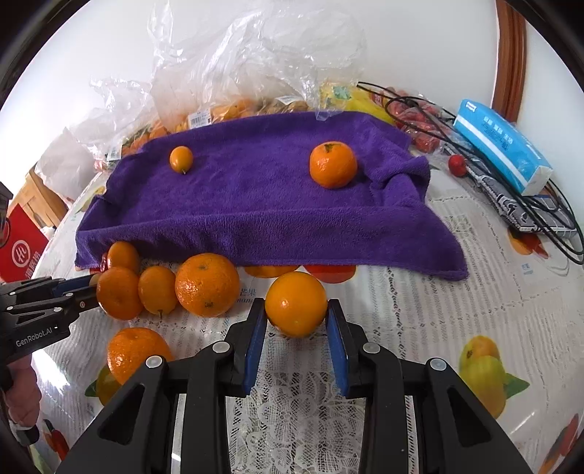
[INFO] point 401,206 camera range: 5.2 in
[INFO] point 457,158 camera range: 8.2 in
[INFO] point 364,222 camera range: 5.2 in
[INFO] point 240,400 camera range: 4.1 in
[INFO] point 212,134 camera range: 11.0 in
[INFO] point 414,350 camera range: 4.4 in
